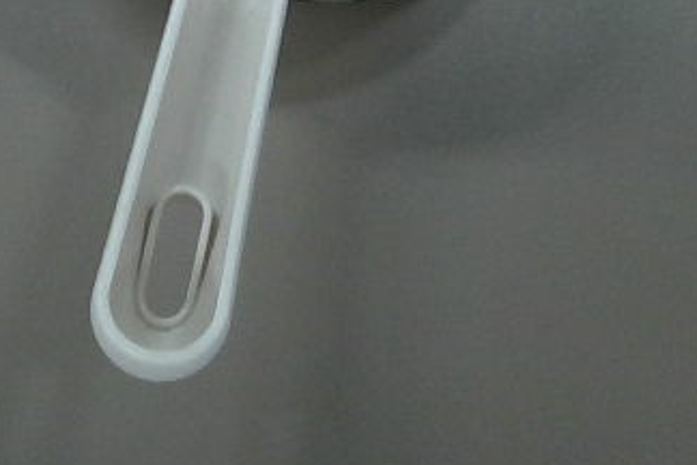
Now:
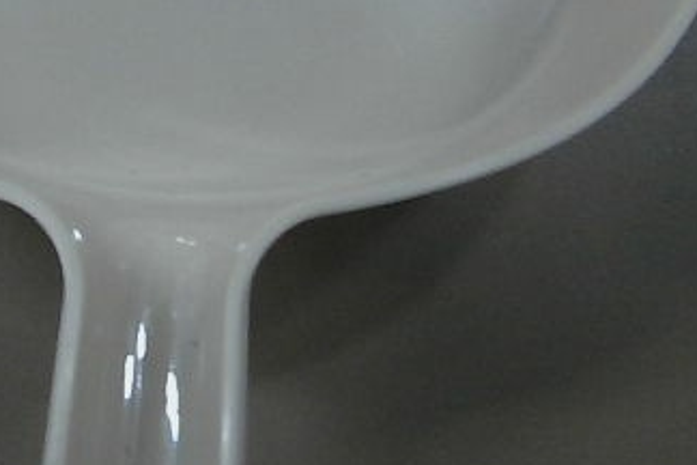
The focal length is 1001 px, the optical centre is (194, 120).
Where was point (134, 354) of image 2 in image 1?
[214, 6]
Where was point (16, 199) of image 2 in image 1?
out of view
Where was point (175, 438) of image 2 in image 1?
[231, 53]
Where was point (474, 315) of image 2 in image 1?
[418, 86]
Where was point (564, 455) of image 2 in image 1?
[461, 180]
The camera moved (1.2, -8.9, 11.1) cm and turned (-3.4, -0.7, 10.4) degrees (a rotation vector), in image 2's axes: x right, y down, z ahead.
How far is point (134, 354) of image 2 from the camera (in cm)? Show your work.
In image 1: (214, 6)
Lens distortion: small
With the camera's turn undone = (214, 6) rotated by (3.4, 0.7, -10.4) degrees = (200, -57)
Shift in y = -57 - 354 = -411 px
Pixels from centre = -57 - 120 = -177 px
Depth = (focal length × move down - pixels from centre × move ahead) / shift = (1001 × (-8.9) - (-177) × 11.1) / (-411) = (-8908.9 - (-1964.7)) / (-411) = -6944.2 / (-411) = 16.9 cm
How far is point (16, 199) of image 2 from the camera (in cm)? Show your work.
In image 1: out of view, so can't triangulate
Depth ≈ 16.8 cm
